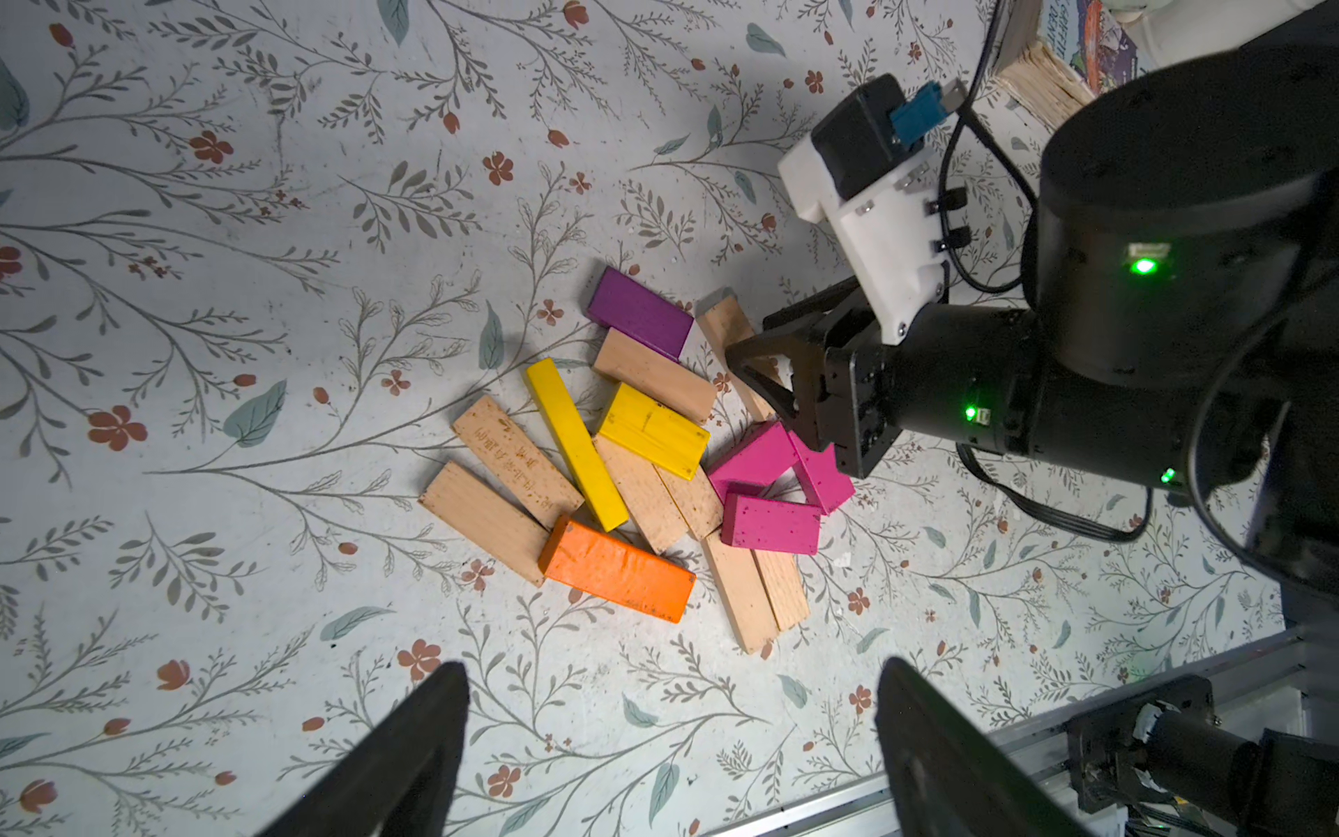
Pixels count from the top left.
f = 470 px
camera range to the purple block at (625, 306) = 26.9 cm
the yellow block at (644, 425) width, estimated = 2.8 cm
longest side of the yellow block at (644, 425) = 5.8 cm
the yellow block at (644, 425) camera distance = 25.5 cm
